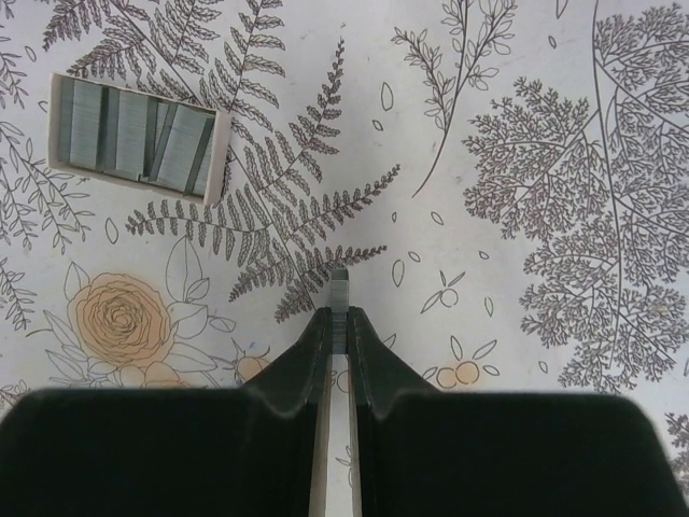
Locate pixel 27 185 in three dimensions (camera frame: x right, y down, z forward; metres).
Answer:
(-0.115, -0.028, 0.151)

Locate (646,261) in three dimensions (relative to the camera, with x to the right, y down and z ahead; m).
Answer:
(0.106, -0.001, 0.147)

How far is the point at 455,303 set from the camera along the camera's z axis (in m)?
0.154

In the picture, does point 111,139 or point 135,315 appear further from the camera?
point 135,315

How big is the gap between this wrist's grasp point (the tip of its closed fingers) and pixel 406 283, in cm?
2.7

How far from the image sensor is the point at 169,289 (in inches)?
6.25

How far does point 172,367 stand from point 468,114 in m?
0.144

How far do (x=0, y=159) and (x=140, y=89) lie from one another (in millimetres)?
59

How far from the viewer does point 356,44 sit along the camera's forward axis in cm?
13.4

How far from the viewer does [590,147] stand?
0.452 ft

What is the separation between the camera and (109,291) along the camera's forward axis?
160 millimetres

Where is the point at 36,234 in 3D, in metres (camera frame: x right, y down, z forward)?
(-0.115, -0.011, 0.156)

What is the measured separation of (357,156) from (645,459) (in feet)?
0.406

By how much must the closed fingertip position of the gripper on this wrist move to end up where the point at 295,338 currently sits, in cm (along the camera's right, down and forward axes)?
(-1.7, 1.0, 1.2)

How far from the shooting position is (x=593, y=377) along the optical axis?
0.522 feet

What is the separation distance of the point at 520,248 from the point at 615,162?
4.1cm

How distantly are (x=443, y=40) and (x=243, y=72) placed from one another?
0.212 feet

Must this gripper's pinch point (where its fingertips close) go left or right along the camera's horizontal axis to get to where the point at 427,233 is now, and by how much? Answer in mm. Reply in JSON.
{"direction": "right", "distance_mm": 30}

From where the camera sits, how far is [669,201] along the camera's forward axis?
141 millimetres

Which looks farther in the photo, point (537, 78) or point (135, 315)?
point (135, 315)

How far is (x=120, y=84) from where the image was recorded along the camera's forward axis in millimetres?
141

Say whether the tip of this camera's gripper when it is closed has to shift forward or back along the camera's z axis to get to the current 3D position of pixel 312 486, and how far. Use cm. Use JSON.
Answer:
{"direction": "back", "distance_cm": 8.4}

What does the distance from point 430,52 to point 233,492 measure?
0.448 feet

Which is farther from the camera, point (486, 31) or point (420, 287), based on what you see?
point (420, 287)

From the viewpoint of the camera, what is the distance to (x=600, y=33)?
0.424ft
